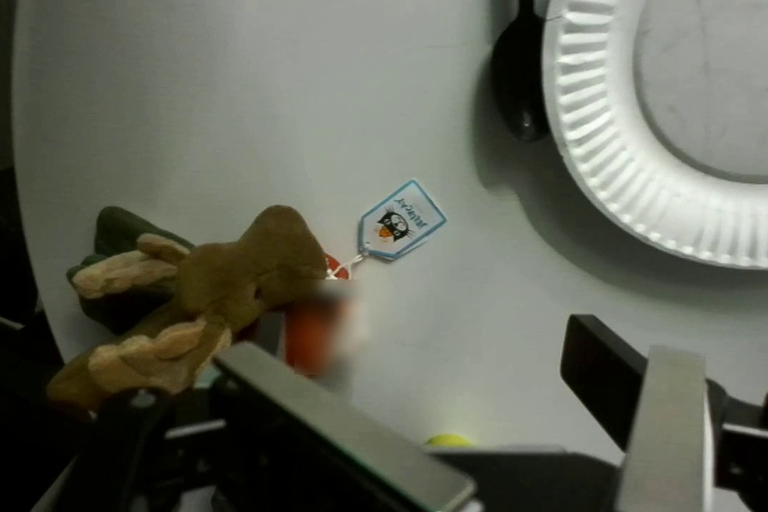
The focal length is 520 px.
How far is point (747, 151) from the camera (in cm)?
25.6
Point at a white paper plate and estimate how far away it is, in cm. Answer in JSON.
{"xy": [589, 107], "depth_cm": 25.5}
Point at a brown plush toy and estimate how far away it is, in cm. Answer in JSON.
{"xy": [225, 277], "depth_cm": 24.4}
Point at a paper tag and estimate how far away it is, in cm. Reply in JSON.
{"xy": [401, 221], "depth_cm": 31.2}
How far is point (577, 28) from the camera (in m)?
0.238
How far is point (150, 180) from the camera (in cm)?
34.1
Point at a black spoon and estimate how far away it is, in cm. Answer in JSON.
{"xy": [518, 77], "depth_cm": 25.6}
